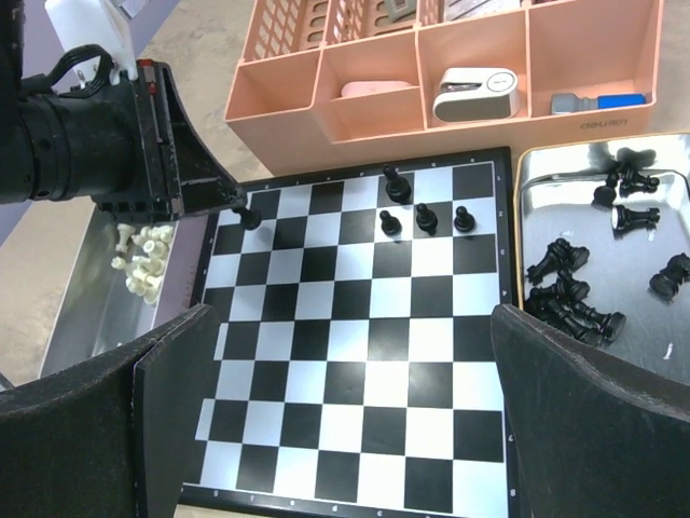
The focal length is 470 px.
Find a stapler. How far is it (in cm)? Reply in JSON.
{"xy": [478, 91], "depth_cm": 35.9}
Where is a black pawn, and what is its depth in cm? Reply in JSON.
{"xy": [465, 223], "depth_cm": 35.4}
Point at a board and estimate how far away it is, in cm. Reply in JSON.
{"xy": [354, 426], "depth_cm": 32.9}
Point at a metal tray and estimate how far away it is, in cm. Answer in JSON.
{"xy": [687, 340], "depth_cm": 29.2}
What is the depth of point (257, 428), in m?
0.353
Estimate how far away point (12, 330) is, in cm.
50.8
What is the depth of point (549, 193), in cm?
35.9
